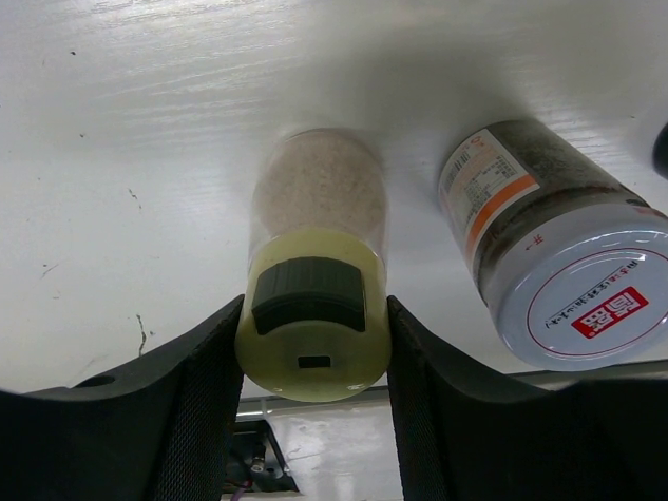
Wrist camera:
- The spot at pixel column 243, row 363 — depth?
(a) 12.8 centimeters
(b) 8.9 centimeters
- b
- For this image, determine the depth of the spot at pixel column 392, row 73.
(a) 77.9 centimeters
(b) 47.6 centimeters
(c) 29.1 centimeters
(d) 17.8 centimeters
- d
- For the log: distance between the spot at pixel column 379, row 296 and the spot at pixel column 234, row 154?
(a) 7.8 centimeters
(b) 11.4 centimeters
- b
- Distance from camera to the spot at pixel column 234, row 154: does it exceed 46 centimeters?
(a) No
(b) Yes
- a
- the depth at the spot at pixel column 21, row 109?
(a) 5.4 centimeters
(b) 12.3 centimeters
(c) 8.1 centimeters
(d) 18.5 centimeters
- d
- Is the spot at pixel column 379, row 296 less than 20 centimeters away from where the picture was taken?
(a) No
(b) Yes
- b
